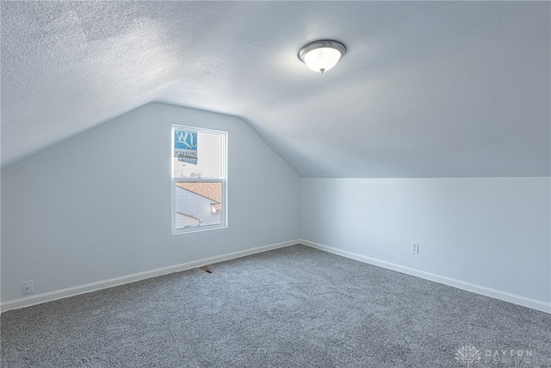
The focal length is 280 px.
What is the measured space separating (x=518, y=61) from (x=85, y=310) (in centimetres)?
395

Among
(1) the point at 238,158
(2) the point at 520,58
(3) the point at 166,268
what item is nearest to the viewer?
(2) the point at 520,58

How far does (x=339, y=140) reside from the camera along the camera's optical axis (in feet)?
11.7

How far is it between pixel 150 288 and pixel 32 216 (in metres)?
1.34

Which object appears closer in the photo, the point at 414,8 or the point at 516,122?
the point at 414,8

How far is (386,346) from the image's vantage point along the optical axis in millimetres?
2090

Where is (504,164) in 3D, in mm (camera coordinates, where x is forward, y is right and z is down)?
(2742, 2261, -195)

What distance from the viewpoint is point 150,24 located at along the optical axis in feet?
3.70

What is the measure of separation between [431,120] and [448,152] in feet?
1.87

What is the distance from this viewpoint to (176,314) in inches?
99.6

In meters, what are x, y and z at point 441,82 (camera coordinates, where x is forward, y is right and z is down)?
(2.16, 1.29, -0.79)

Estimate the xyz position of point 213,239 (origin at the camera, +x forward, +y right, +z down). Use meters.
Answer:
(4.05, -0.90, 0.80)

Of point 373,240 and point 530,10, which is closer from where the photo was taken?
point 530,10

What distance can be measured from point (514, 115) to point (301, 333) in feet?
7.98

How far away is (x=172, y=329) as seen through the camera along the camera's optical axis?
229cm

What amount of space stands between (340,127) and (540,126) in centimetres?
174

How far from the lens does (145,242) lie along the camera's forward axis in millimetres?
3412

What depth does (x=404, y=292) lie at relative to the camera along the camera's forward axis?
10.0 feet

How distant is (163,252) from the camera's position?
3.56m

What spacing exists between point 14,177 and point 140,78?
1.75 m

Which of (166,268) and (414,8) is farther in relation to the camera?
(166,268)

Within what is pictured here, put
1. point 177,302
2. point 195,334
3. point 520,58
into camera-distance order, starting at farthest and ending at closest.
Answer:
point 177,302, point 195,334, point 520,58

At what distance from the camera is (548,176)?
104 inches
